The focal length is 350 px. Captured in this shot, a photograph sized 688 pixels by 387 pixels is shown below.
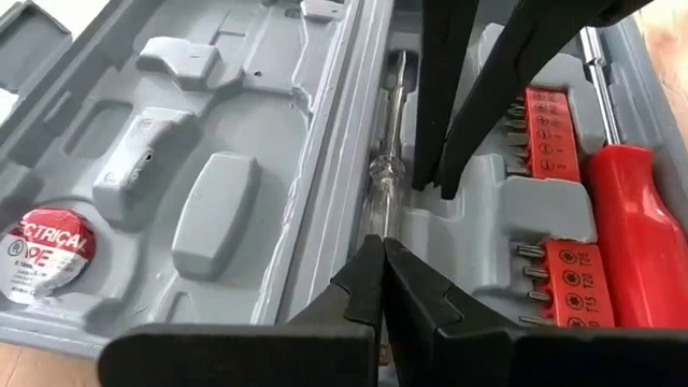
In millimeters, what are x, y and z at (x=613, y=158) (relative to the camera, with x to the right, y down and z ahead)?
(98, -14, 126)

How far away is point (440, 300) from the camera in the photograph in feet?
0.221

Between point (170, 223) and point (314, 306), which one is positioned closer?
point (314, 306)

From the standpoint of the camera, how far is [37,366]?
0.357 ft

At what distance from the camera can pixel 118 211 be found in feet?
0.392

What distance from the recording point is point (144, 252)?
123 mm

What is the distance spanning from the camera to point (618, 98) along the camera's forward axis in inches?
5.90

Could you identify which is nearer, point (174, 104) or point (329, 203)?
point (329, 203)

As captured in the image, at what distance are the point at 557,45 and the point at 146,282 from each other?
0.141 meters

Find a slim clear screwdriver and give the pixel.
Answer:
(383, 161)

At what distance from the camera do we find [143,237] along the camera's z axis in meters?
0.126

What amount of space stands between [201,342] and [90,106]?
0.162 metres

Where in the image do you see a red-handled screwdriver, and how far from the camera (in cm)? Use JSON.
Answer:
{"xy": [634, 225], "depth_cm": 11.3}

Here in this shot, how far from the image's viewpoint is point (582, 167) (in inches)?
5.40

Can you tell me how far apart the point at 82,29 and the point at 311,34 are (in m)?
0.103

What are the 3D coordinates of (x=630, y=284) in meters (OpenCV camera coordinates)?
(0.088, 0.027, 0.107)

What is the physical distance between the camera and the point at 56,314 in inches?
4.10

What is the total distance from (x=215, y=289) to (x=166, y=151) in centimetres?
5.7
